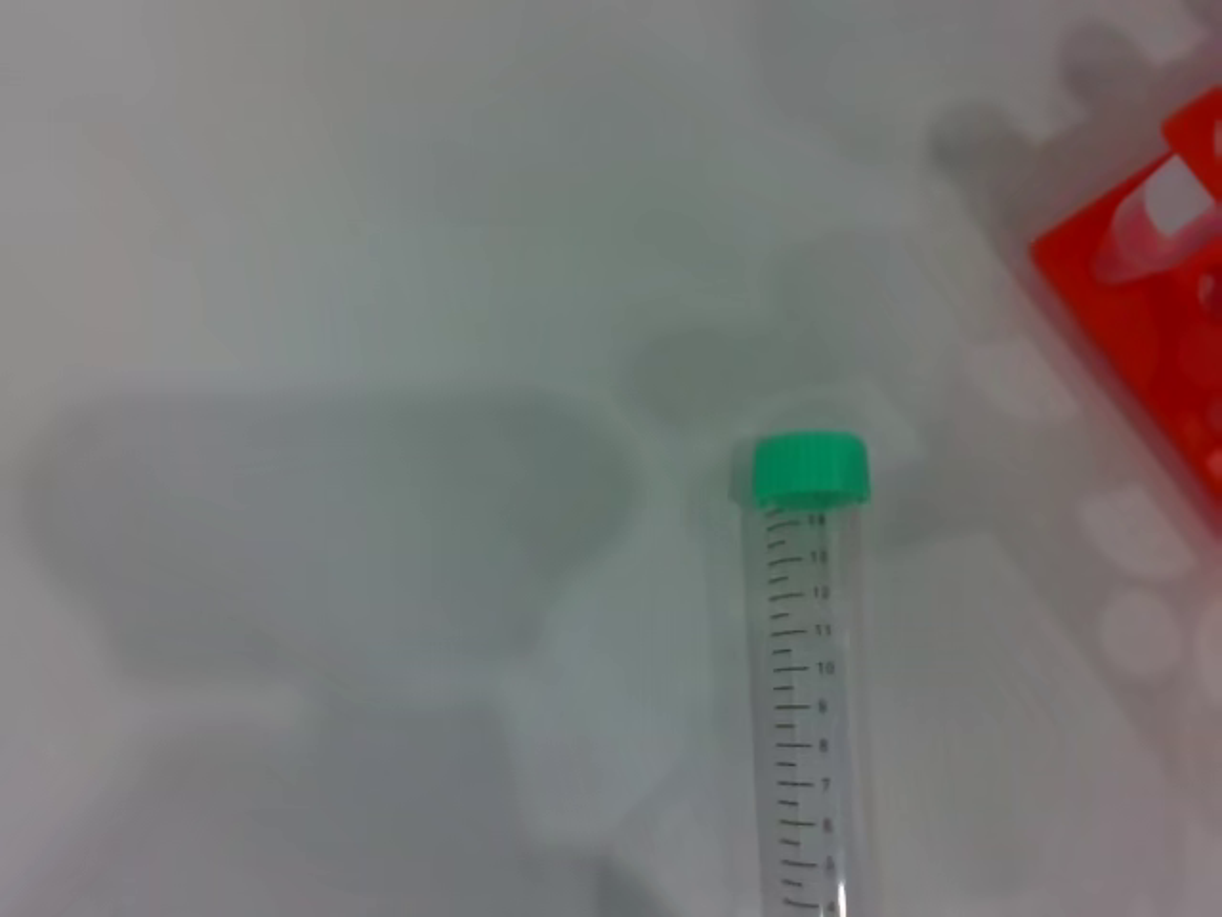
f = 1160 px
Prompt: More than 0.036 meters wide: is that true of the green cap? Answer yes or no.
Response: no

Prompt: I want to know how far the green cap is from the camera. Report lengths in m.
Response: 0.206 meters

